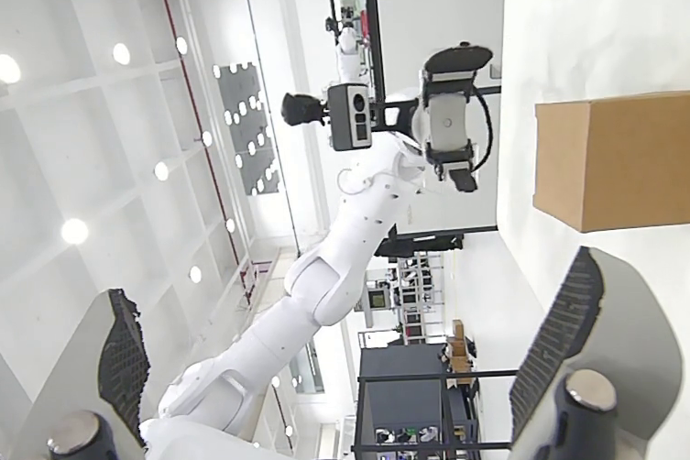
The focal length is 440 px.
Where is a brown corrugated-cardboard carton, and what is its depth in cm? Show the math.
Pixel: (620, 161)
Endpoints: (625, 96), (635, 227)
Apparent size = sqrt((635 - 625)^2 + (227 - 96)^2) = 131 px
True size: about 8.2 cm
Depth = focal length * true size / apparent size = 440 * 8.2 / 131 = 27.5 cm
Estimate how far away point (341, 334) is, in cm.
632.9
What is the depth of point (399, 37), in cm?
91.5
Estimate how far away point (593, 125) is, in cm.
25.8
